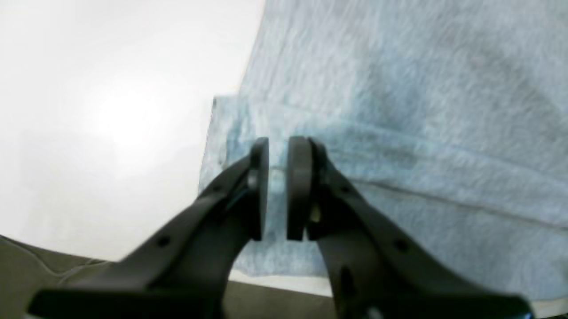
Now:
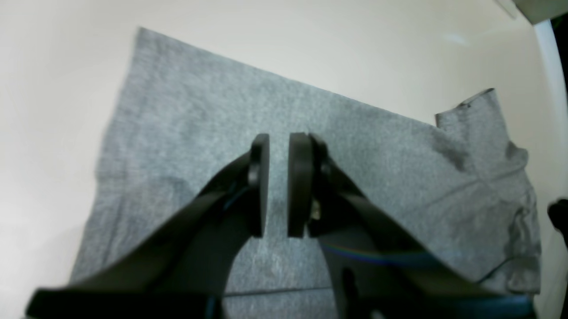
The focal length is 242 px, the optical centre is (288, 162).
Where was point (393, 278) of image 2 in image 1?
on the gripper
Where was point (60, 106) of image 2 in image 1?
out of view
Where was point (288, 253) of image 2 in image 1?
[463, 101]
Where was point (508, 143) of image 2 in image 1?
out of view
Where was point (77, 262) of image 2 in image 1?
[256, 44]
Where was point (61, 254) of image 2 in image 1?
[241, 30]
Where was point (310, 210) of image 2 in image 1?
on the gripper
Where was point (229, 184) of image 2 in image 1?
on the gripper
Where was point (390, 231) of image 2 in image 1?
on the gripper
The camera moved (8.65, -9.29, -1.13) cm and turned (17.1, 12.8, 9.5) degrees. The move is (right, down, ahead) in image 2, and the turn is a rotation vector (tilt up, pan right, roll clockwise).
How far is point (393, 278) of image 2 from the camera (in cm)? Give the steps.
In image 1: it moves with the camera, so can't triangulate
Estimated depth: about 5.5 cm
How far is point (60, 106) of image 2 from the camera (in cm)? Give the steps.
In image 1: out of view, so can't triangulate
Estimated depth: about 17.9 cm
